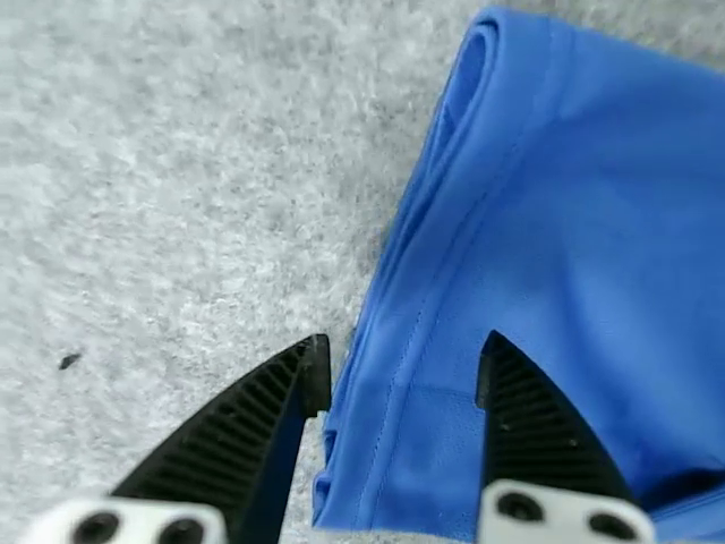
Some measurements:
how far away is the point at 321,116 from the camera in this shot 12.3cm.
Please verify whether the lens is less than 8cm from the point at 79,252. No.
Next, the distance between the point at 535,243 and the point at 561,31. 4.6cm.
Using depth, how far is the point at 599,501 from the point at 321,116? 9.5cm.
hey which is further back, the point at 561,31 or the point at 535,243 The point at 535,243.
